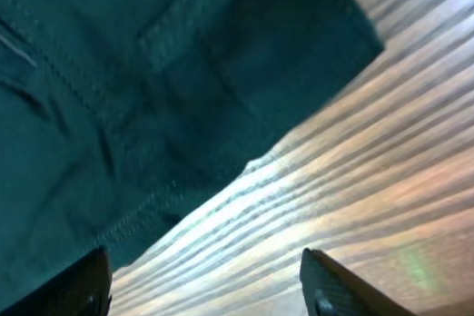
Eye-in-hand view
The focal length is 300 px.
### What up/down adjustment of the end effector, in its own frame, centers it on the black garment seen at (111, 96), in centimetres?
Move 4.4cm up.

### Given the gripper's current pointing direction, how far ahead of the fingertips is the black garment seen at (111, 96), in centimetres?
4.1cm forward.

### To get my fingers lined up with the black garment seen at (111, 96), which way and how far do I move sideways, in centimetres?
Roughly 4.0cm left.

